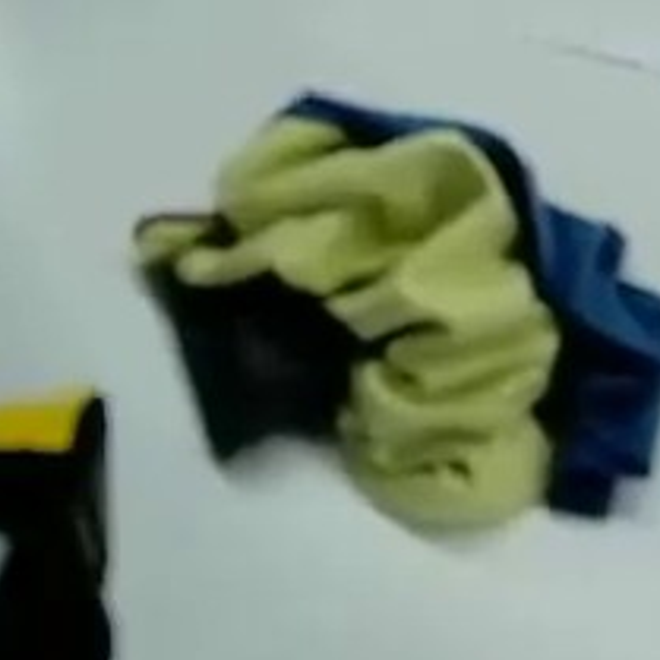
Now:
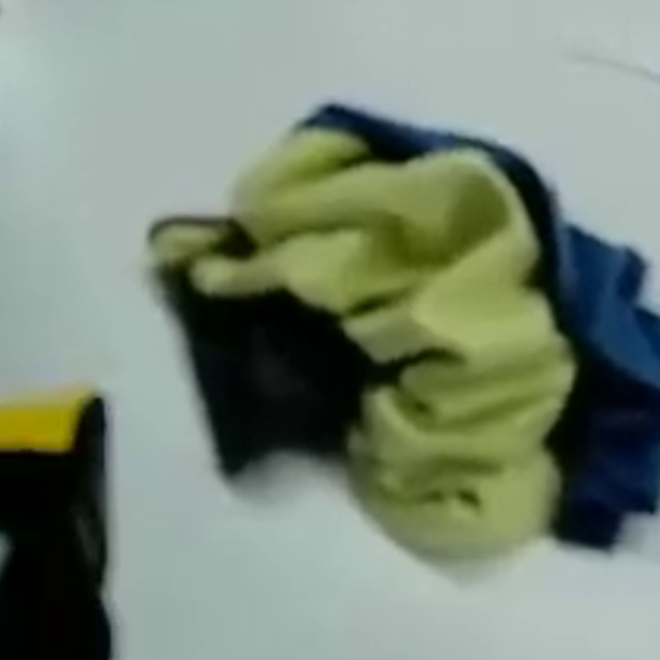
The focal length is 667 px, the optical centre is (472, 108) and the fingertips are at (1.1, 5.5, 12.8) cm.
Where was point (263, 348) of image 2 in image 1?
[251, 335]
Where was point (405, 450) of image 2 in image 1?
[395, 423]
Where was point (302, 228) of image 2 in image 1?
[284, 212]
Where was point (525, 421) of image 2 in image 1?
[512, 390]
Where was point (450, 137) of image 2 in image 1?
[425, 121]
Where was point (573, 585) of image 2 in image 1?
[566, 556]
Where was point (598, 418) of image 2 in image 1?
[586, 383]
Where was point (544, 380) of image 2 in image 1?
[528, 349]
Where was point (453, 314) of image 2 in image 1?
[435, 285]
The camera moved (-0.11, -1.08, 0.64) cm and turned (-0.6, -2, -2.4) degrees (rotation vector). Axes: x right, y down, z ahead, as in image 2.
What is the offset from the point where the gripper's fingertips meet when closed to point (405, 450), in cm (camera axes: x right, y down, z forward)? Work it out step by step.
In image 1: (395, 423)
Lens distortion: too large to triangulate
Depth by eye ≈ 20.0 cm
Right of the camera ≈ -2.2 cm
Down from the camera ≈ 11.3 cm
Offset = (right, down, depth) - fingertips = (-2.2, 11.3, 20.0) - (1.1, 5.5, 12.8) = (-3.3, 5.8, 7.2) cm
Is that point where the fingertips would close? no
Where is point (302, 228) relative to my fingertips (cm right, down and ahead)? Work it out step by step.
In image 1: (284, 212)
Lens distortion: small
Corrected for the turn = (284, 212) rotated by (0.6, 2, 2.4) degrees = (305, 197)
Shift in y = 197 - 228 = -31 px
Pixels from centre = 197 - 108 = 89 px
Depth = (focal length * move down - pixels from centre * move ahead) / shift = (667 * (-1.08) - 89 * 0.64) / (-31) = (-720.36 - 56.96) / (-31) = -777.32 / (-31) = 25.1 cm
Right of the camera ≈ -6.6 cm
Down from the camera ≈ 4.7 cm
Offset = (right, down, depth) - fingertips = (-6.6, 4.7, 25.1) - (1.1, 5.5, 12.8) = (-7.7, -0.8, 12.3) cm
Is that point where the fingertips would close? no
